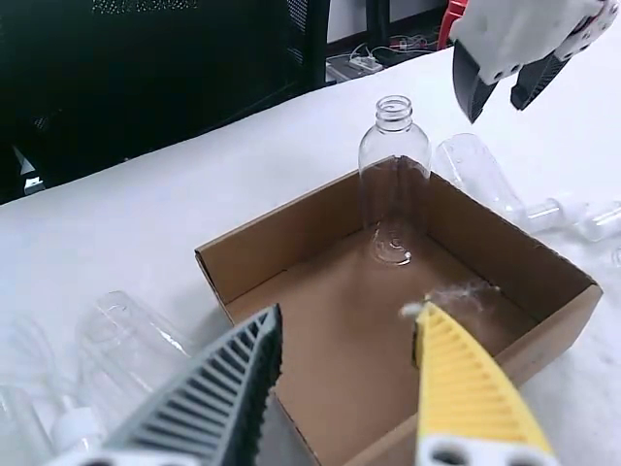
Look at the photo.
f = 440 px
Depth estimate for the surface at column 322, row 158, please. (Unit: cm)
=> 41.6 centimetres.
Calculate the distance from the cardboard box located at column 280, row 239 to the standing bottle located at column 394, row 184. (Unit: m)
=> approx 0.085 metres
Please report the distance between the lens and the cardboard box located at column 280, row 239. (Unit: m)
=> It's 0.298 metres away.
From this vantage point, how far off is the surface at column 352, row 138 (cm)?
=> Close to 43.4 centimetres.
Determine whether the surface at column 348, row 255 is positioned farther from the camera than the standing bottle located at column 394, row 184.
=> yes
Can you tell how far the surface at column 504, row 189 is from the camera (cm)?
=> It's about 35.1 centimetres away.
